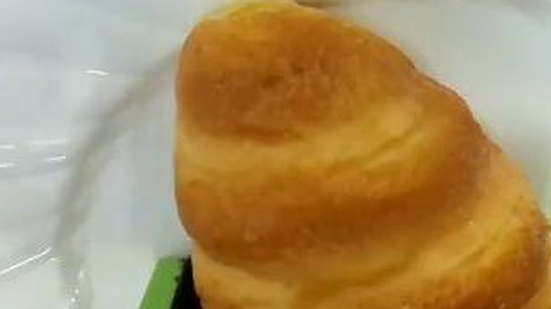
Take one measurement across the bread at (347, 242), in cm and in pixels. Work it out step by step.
Physical size ~ 6.1 cm
Edge pixels: (195, 277), (538, 200)
Apparent size = sqrt((538 - 195)**2 + (277 - 200)**2) = 352 px
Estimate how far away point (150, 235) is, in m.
0.132
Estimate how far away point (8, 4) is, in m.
0.099
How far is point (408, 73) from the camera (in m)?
0.102
